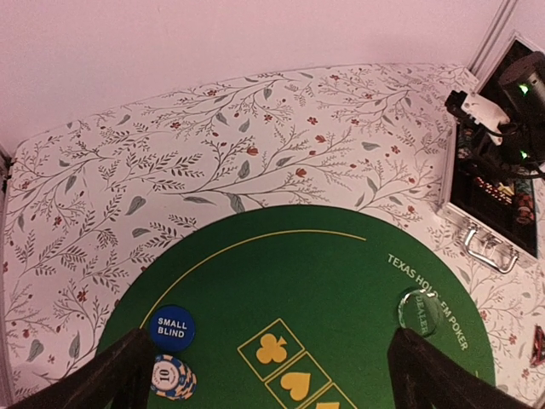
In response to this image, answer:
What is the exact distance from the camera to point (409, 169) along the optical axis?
1.359 ft

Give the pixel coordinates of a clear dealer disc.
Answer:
(419,313)

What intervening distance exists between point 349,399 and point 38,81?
583 millimetres

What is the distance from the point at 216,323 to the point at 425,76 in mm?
667

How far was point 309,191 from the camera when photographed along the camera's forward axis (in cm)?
37.4

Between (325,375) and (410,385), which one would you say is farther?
(325,375)

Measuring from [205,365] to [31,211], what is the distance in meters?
0.317

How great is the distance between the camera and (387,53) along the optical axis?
1.817ft

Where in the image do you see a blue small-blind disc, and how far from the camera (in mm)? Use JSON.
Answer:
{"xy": [172, 327], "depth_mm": 265}

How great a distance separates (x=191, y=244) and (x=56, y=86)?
0.330 m

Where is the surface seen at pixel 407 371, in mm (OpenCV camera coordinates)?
(46, 57, 78)

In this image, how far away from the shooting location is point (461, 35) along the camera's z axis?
562 mm

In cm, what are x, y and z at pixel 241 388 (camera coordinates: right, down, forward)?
(-2.8, 18.5, 24.4)

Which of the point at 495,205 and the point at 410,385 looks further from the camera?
the point at 495,205

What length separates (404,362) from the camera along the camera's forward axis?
0.080 meters

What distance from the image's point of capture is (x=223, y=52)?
0.432 m

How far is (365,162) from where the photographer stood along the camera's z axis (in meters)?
0.411

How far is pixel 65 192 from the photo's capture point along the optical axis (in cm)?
33.6
